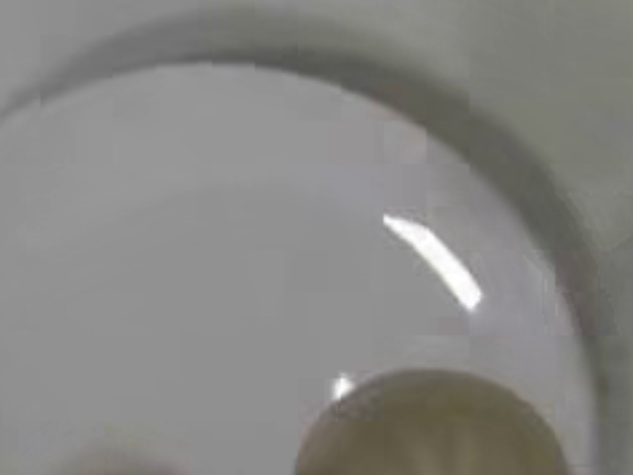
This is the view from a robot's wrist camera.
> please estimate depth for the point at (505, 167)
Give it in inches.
The depth is 14.9 in.
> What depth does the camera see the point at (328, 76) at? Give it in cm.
About 37.8 cm from the camera.
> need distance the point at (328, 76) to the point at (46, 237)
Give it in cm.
It comes to 13.7 cm.
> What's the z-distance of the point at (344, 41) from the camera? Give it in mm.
Roughly 376 mm from the viewpoint.
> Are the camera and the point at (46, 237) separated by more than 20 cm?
Yes
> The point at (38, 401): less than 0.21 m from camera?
No
